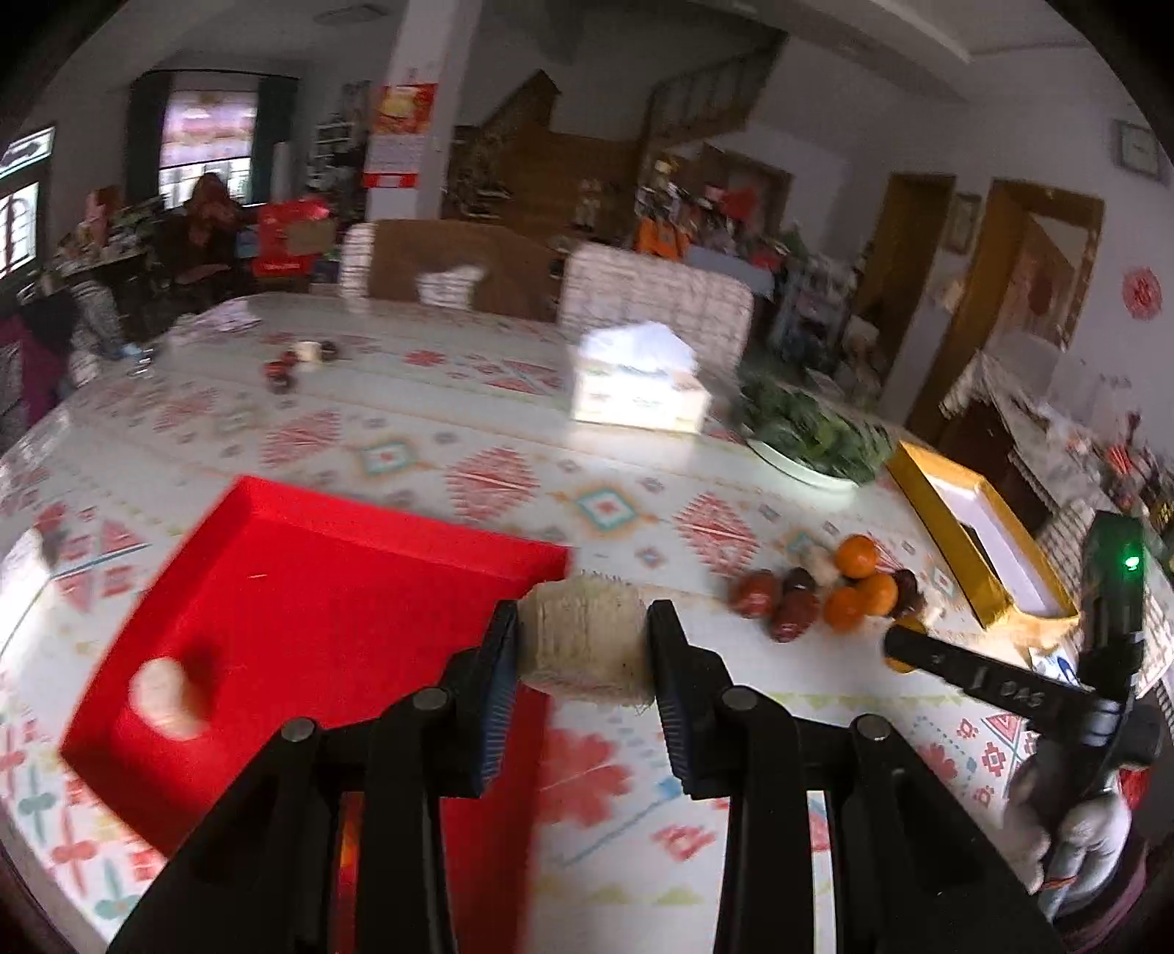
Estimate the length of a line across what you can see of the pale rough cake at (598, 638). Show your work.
Physical size ~ 3.0 cm
Edge pixels: (521, 642), (645, 637)
Size in the image = sqrt((645 - 521)**2 + (642 - 637)**2) = 124 px
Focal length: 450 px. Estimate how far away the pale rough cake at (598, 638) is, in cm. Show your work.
Distance = focal length * physical size / size in the image = 450 * 3.0 / 124 = 10.9 cm
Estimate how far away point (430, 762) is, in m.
0.066
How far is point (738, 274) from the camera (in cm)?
253.3
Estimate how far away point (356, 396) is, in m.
0.416
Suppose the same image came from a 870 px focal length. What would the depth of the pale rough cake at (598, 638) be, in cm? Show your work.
Distance = focal length * physical size / size in the image = 870 * 3.0 / 124 = 21.0 cm
